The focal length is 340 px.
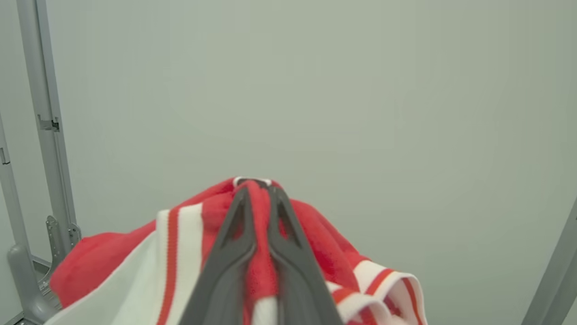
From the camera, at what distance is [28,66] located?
66.2 centimetres

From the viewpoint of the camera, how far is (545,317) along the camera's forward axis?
1.942 feet

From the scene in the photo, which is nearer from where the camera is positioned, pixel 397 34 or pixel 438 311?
pixel 397 34

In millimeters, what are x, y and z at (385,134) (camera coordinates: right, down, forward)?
(155, -44, 561)

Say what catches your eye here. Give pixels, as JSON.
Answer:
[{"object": "garment", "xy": [121, 300]}]

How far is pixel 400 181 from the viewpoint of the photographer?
576mm

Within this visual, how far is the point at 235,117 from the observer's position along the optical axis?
1.997 feet

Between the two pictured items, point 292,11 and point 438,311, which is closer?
point 292,11

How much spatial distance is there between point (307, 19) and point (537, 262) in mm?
532

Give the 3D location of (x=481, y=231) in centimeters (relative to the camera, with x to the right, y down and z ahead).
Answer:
(31.1, 11.2, 56.9)

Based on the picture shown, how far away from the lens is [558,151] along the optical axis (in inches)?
20.30

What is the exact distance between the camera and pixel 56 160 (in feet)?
2.38

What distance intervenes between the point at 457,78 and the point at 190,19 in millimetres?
437

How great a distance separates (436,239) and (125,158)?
0.63m

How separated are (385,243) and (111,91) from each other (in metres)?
0.61

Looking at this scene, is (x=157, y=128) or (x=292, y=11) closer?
(x=292, y=11)

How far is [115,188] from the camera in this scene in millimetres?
718

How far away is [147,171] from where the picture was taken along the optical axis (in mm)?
686
